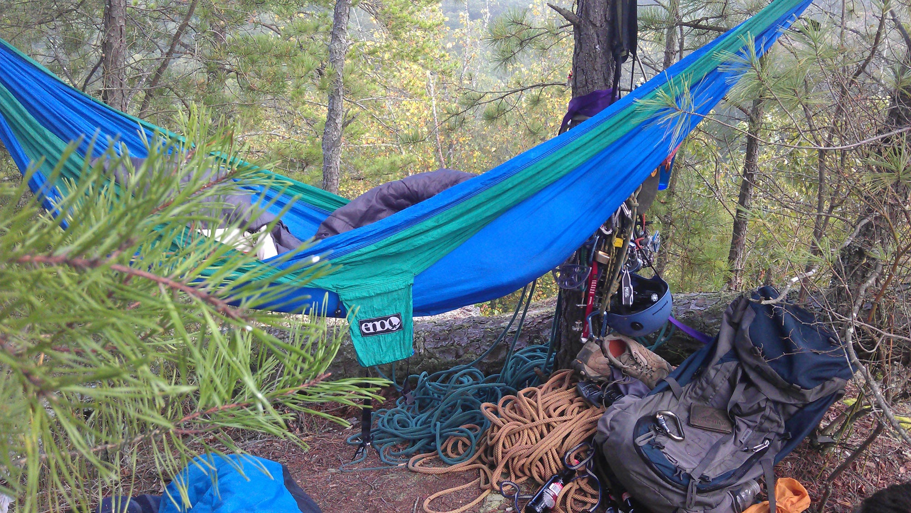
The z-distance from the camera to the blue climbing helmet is 2.34 meters.
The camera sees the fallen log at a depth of 3.02 meters.
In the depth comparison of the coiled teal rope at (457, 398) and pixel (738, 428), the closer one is pixel (738, 428).
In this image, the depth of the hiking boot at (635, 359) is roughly 2.29 meters.
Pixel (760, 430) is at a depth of 1.98 meters.
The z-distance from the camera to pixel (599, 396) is 2.23 meters.
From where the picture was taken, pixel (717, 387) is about 2.05 meters away.
